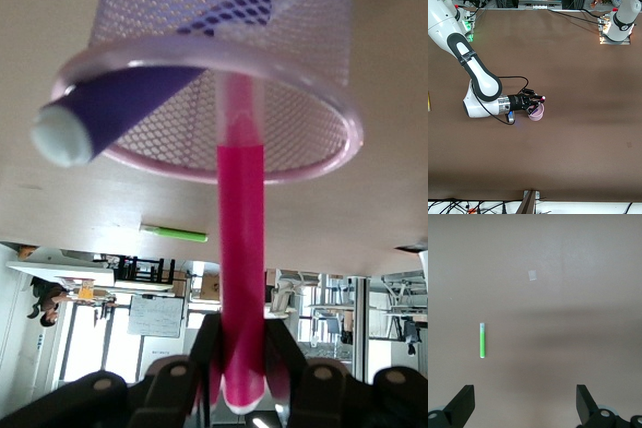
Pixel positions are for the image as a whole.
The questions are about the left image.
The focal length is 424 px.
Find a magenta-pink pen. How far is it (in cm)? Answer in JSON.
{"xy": [241, 251], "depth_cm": 12.9}
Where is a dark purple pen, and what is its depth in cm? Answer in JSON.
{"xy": [134, 97], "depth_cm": 10.3}
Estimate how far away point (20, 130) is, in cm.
37.5
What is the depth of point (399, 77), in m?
0.257
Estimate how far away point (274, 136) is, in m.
0.135
